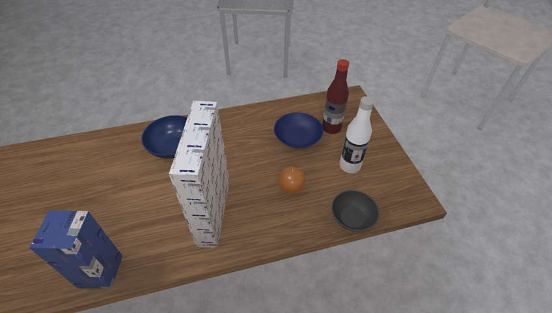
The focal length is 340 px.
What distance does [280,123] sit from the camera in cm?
103.6

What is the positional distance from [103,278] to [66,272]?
6.6 centimetres

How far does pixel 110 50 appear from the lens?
248.3cm

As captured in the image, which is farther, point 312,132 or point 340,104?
point 312,132

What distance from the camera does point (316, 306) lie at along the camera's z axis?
133.7cm

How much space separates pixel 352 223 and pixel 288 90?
58.75 inches

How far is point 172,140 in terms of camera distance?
1.01 metres

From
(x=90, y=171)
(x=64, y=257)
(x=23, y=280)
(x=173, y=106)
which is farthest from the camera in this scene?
(x=173, y=106)

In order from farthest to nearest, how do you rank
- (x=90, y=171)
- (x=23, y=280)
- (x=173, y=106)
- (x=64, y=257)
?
1. (x=173, y=106)
2. (x=90, y=171)
3. (x=23, y=280)
4. (x=64, y=257)

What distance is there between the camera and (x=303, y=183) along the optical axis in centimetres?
86.4

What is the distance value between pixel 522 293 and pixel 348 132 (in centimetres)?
113.9

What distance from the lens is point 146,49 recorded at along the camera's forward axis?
8.193ft

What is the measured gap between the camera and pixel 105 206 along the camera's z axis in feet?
2.84

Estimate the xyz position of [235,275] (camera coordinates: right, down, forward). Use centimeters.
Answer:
(-16.8, 48.9, 141.5)

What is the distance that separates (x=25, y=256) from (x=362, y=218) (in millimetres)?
789

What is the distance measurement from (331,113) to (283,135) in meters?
0.15

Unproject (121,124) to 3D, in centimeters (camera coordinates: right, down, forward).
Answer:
(-89.4, -18.3, 198.6)

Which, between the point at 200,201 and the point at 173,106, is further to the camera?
the point at 173,106

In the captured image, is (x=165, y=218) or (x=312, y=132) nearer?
(x=165, y=218)

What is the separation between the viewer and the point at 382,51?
8.211ft

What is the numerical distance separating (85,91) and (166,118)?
4.898ft

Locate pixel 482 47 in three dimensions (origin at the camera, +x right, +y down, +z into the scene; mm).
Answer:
(1043, -547, 1733)

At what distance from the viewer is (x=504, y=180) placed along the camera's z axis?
68.57 inches
